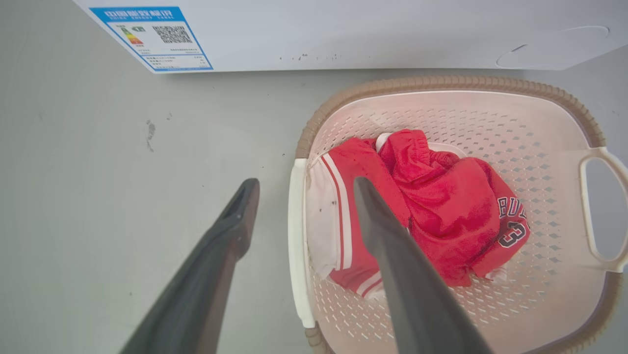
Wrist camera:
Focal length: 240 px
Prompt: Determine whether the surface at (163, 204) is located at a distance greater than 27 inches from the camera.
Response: Nope.

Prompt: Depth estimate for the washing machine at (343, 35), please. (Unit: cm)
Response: Approx. 26.2 centimeters.

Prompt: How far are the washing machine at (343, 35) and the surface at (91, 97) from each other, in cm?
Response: Approx. 36.2 centimeters.

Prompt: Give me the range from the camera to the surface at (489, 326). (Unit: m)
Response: Approx. 0.229 meters.

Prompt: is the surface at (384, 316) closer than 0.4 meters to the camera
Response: Yep.

